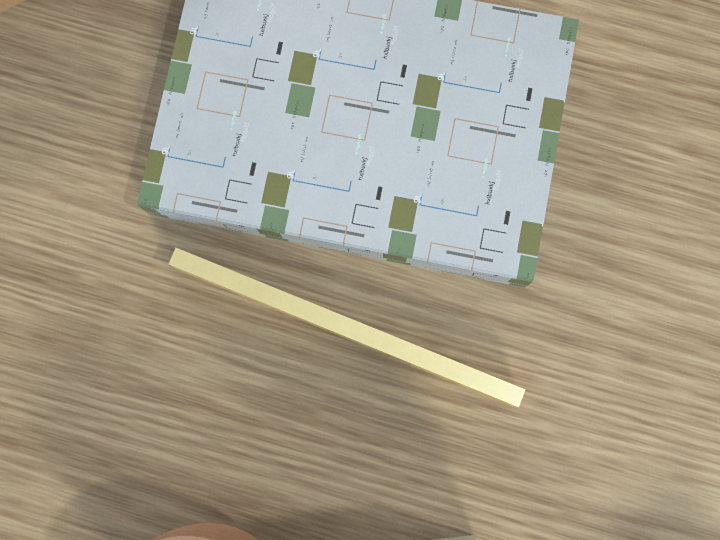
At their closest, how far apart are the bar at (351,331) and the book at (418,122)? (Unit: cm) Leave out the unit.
1.6
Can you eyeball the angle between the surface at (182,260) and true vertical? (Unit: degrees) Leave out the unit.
90
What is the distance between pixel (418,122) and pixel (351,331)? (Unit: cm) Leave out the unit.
10.0
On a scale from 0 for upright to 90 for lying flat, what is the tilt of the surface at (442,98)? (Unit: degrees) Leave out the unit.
90
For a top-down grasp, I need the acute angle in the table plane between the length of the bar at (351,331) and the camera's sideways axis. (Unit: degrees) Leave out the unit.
22
